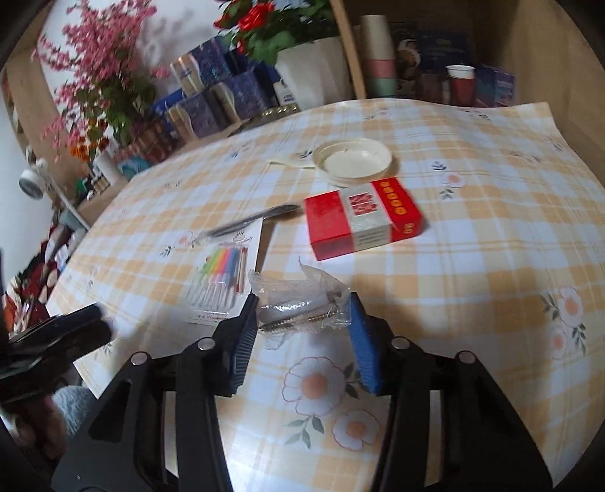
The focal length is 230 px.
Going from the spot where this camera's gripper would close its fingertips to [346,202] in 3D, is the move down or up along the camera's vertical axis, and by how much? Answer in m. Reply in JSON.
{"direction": "up", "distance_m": 0.070}

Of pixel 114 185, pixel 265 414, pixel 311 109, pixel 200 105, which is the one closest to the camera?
pixel 265 414

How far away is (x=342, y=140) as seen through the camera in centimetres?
27.9

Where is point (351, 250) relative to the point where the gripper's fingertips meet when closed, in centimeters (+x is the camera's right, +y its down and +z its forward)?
(3.7, -3.0, 5.1)

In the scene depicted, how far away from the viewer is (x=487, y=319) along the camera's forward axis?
11.3cm

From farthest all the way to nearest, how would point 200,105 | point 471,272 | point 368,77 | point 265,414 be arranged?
point 200,105 → point 368,77 → point 471,272 → point 265,414

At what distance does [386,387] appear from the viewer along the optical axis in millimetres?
63

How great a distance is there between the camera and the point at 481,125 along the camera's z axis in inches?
10.85

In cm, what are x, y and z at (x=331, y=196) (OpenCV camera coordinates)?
(2.5, -4.0, 19.9)

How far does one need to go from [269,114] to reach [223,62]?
241mm

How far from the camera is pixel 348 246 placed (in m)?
0.178

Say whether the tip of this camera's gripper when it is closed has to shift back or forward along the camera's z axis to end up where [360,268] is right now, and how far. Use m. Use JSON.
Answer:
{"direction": "forward", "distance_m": 0.042}

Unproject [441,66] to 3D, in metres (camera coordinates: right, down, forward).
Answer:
(0.406, -0.515, 0.440)

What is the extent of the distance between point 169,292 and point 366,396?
205 millimetres

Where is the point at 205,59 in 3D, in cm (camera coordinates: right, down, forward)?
(-30.8, -58.0, 51.8)

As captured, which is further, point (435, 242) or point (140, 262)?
point (140, 262)

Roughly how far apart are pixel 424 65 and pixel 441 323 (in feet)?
2.191

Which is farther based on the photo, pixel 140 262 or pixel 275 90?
pixel 275 90

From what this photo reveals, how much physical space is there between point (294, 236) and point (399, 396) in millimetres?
173

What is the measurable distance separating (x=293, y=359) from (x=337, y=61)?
1.714ft

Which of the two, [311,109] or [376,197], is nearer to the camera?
[376,197]

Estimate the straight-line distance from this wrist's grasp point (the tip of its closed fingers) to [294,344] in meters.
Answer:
0.036

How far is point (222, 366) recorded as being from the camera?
70mm

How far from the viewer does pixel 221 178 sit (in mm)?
349

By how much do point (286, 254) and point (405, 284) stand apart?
0.102 m

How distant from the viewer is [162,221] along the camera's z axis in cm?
31.8

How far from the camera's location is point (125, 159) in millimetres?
652
